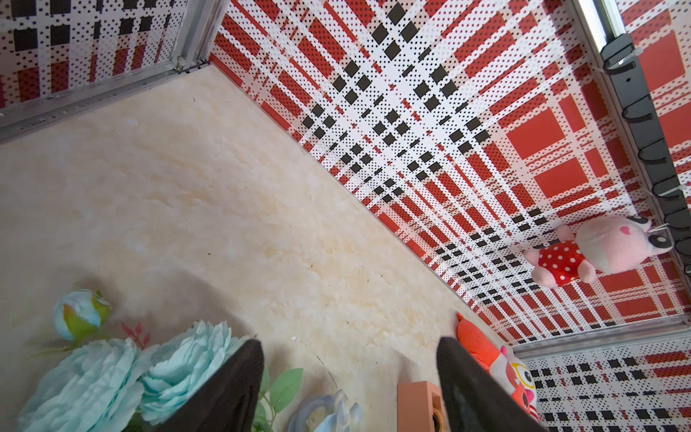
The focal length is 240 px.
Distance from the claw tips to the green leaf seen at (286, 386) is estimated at 23.1 cm.
